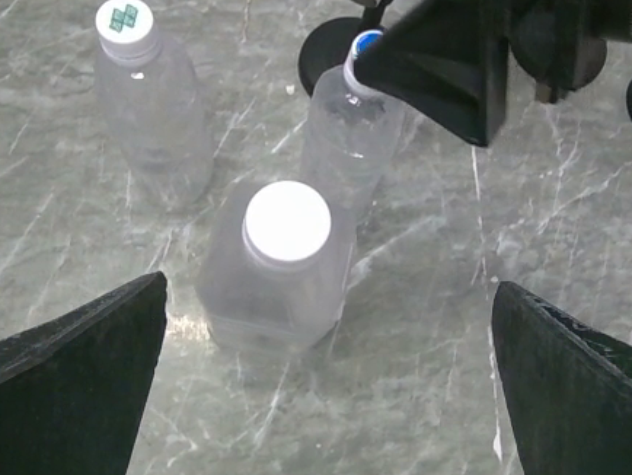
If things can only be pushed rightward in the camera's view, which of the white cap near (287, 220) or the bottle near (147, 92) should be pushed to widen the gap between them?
the white cap
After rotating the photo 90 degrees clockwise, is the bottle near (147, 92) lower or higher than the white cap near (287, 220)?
higher
